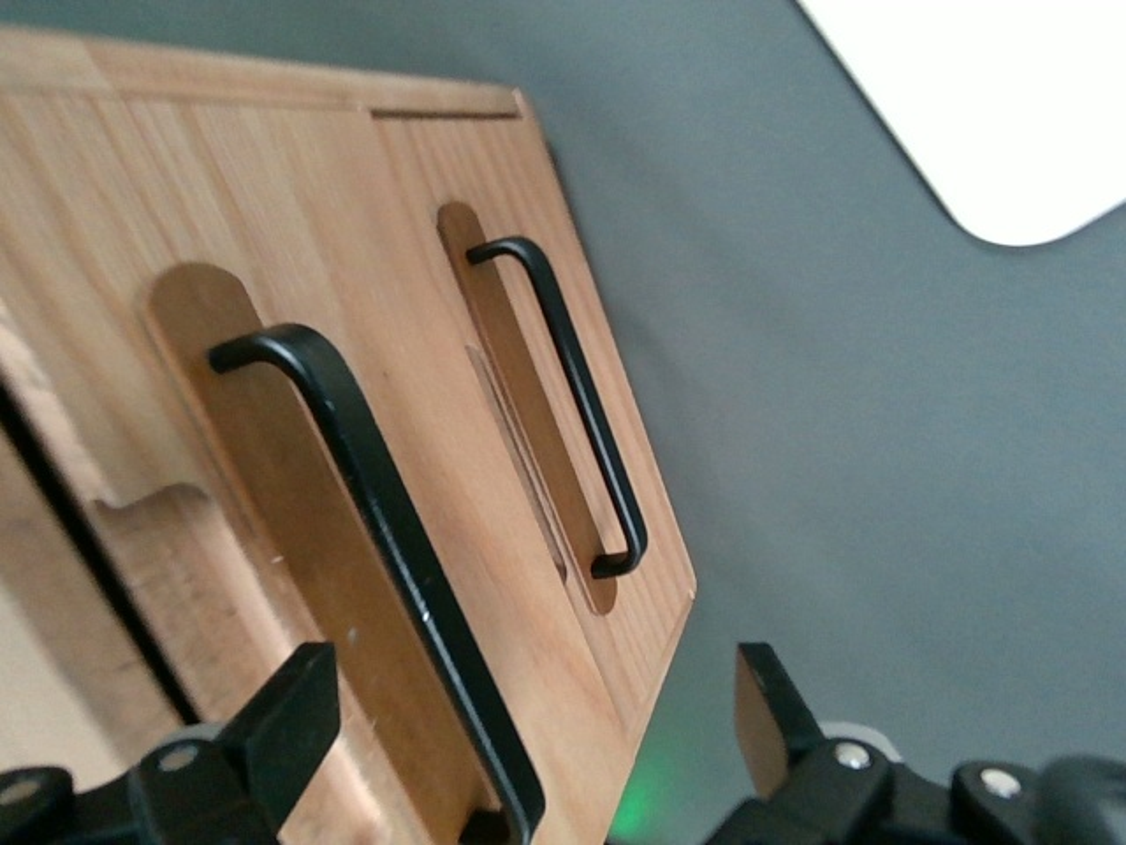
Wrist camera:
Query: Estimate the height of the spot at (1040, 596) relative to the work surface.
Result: Approx. 0.0 centimetres.
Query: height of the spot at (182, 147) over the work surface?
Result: Approx. 25.4 centimetres.
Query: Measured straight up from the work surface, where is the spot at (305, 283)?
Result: Approx. 23.4 centimetres.
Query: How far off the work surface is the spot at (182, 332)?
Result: Approx. 28.1 centimetres.
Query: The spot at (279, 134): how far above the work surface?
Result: Approx. 21.6 centimetres.
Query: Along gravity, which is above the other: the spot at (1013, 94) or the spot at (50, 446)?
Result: The spot at (50, 446).
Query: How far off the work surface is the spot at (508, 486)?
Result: Approx. 17.6 centimetres.
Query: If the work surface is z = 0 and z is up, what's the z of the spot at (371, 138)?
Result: Approx. 16.8 centimetres.
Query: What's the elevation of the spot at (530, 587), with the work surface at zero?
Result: Approx. 18.8 centimetres.
